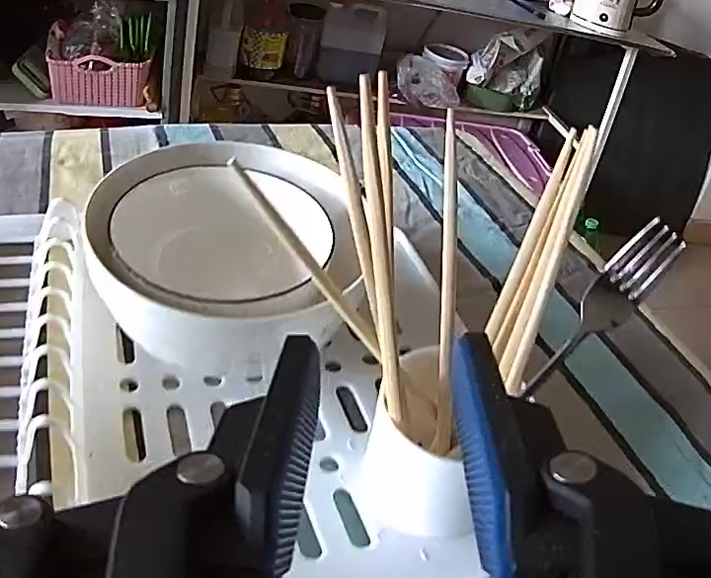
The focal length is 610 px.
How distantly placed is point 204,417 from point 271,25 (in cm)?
126.8

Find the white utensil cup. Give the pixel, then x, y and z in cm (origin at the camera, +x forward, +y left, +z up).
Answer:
(420, 465), at (23.1, -2.5, -7.0)

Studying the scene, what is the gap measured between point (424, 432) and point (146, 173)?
205 mm

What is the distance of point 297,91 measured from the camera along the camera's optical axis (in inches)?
61.05

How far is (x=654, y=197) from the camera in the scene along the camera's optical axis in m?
1.864

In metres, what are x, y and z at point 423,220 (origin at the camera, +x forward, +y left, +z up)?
(0.487, -0.054, 0.055)

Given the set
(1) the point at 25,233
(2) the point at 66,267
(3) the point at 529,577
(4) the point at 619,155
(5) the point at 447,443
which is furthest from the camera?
(4) the point at 619,155

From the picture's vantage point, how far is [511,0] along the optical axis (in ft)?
4.261

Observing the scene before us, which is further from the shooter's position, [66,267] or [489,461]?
[66,267]

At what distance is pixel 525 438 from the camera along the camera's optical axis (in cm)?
9.6

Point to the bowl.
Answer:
(213,249)

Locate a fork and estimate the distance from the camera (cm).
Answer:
(629, 273), 24.1 cm

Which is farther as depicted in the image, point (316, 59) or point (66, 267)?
point (316, 59)

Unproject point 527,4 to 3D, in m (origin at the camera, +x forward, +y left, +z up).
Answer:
(1.272, -0.405, 0.658)

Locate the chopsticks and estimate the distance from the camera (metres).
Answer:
(382, 228), 0.230 metres

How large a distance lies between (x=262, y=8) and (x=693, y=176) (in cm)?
151.4

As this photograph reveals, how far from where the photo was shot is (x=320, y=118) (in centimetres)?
159.5

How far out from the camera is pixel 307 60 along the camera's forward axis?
1.466 m

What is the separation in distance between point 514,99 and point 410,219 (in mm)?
1267

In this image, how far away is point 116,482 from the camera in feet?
0.834

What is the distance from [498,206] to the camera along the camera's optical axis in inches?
20.64
